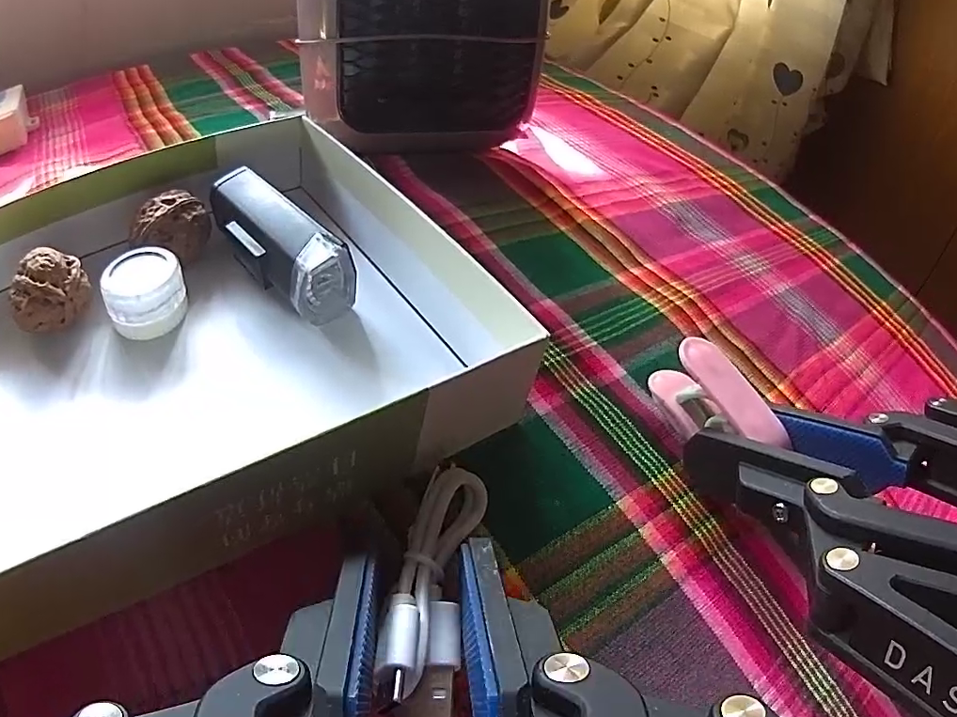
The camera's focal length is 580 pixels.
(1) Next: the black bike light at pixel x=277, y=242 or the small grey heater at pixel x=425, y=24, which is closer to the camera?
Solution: The black bike light.
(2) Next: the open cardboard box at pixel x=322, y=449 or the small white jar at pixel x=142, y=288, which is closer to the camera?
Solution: The open cardboard box.
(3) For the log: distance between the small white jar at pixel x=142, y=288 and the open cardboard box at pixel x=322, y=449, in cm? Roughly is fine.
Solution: 9 cm.
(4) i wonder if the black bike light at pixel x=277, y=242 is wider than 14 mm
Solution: Yes.
